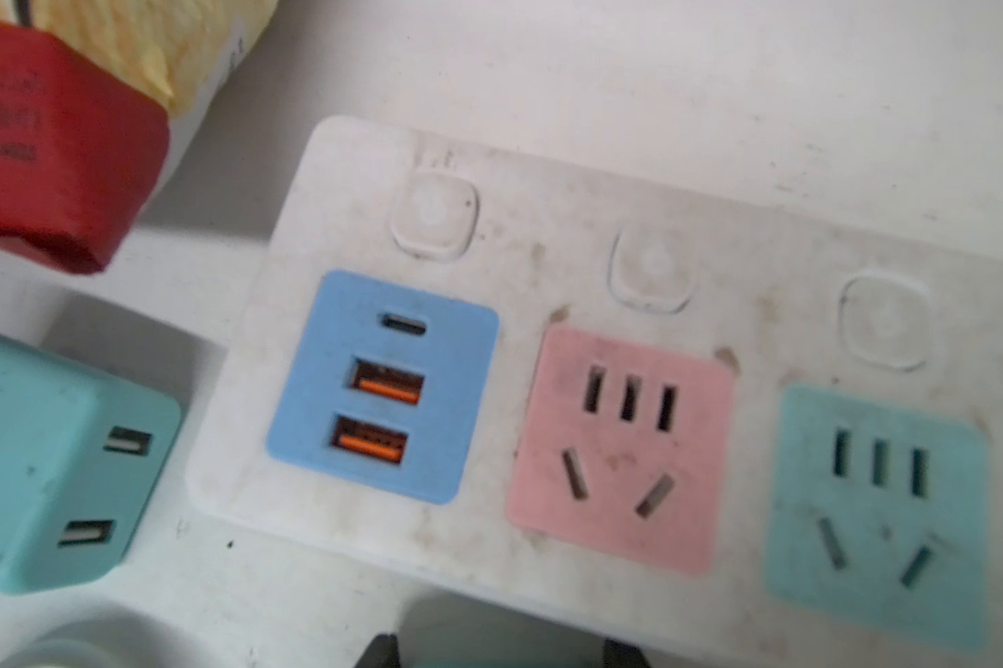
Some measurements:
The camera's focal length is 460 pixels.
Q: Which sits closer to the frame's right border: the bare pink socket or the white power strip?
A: the white power strip
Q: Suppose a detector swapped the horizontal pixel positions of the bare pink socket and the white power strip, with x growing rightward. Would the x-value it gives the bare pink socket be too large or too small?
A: too large
